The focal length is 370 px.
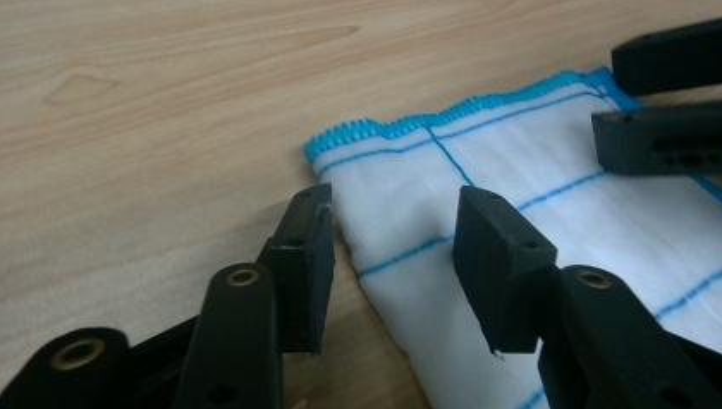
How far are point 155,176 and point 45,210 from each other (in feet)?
0.094

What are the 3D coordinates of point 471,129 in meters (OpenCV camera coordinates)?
(0.039, -0.026, 0.131)

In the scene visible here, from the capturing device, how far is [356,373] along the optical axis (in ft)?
0.317

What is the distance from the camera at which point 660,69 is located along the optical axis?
0.146m

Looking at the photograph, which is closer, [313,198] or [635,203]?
[313,198]

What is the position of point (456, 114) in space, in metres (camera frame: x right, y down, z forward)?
(0.036, -0.034, 0.139)

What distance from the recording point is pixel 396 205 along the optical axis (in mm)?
103

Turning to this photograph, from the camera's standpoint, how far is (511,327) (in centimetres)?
7.1

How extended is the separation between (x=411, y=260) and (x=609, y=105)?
0.122m

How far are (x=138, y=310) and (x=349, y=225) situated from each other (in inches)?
2.28

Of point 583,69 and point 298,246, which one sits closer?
point 298,246

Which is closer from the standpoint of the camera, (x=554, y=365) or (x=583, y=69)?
(x=554, y=365)

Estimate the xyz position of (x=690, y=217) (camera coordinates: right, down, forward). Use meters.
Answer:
(0.112, 0.004, 0.126)

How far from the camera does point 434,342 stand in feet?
0.290

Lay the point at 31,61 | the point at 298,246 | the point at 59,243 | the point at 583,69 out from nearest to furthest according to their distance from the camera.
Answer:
the point at 298,246 < the point at 59,243 < the point at 31,61 < the point at 583,69

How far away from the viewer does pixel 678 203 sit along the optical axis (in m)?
0.131

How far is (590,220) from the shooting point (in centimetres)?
11.7

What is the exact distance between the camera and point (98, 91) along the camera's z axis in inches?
4.77

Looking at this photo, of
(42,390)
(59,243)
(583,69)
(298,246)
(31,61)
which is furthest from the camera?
(583,69)

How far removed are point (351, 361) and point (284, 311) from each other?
0.119ft

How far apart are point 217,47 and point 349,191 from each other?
84 millimetres

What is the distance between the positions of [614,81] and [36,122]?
216 millimetres

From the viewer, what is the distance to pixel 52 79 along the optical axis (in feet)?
0.394
